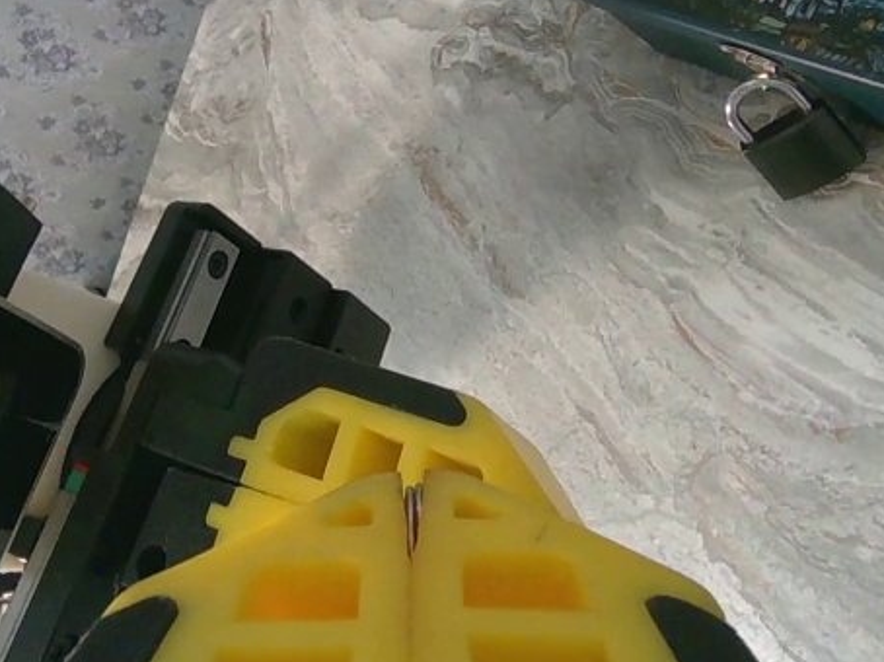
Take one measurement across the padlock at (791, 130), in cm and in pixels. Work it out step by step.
True size ≈ 3.2 cm
Endpoints: (752, 165), (824, 103)
Size in the image = √((824 - 752)² + (165 - 103)²) = 95 px
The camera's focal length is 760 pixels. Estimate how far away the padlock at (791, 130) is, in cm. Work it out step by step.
Distance from the camera = focal length · true size / size in the image = 760 · 3.2 / 95 = 25.6 cm
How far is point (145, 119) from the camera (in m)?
0.697
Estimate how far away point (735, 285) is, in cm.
29.8
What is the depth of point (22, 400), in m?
0.127
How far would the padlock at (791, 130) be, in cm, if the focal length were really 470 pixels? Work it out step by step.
Distance from the camera = focal length · true size / size in the image = 470 · 3.2 / 95 = 15.8 cm
